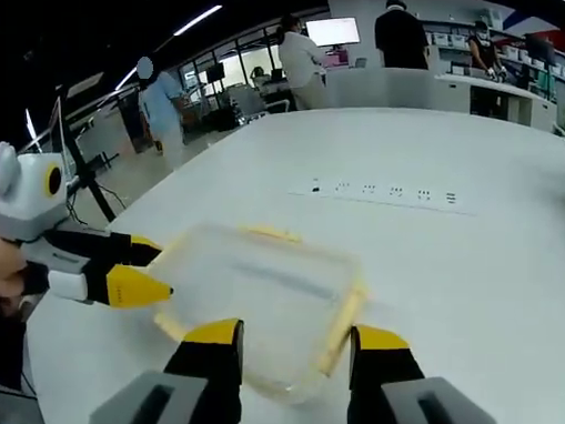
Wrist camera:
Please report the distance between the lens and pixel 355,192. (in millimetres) 342 millimetres
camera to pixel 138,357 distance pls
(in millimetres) 183 millimetres
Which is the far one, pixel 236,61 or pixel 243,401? pixel 236,61
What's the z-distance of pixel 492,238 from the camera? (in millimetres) 197 millimetres
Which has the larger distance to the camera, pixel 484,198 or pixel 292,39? pixel 292,39
